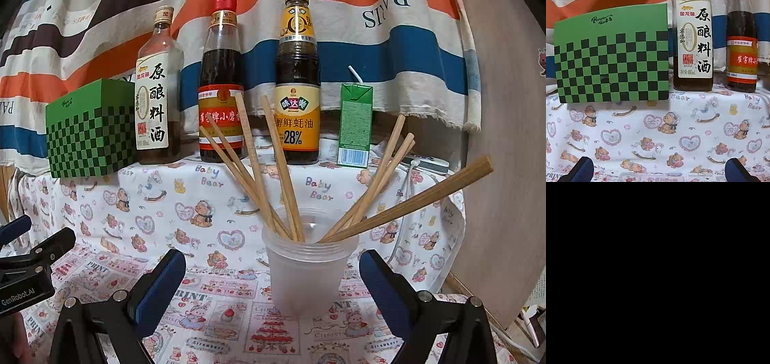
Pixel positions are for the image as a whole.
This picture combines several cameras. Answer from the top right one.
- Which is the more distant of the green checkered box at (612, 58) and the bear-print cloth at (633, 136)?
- the bear-print cloth
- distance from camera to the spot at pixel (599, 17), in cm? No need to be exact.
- 19 cm
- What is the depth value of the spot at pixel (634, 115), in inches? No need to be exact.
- 9 in
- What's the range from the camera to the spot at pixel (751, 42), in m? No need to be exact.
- 0.24 m
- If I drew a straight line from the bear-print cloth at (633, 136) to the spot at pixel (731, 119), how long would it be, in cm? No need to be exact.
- 17 cm
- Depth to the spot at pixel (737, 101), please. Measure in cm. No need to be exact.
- 23 cm
